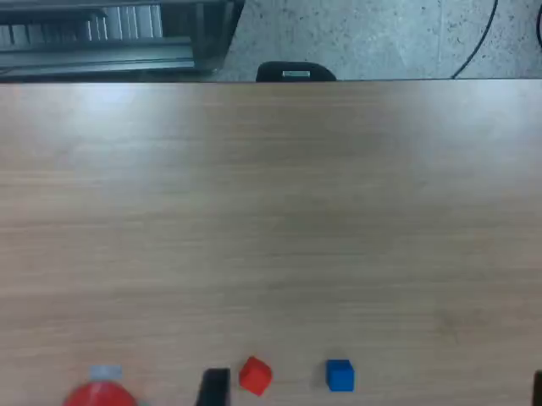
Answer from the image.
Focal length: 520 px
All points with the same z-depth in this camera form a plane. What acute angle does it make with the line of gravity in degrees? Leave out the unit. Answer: 79
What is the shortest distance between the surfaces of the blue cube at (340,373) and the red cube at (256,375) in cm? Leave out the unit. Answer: 6.3
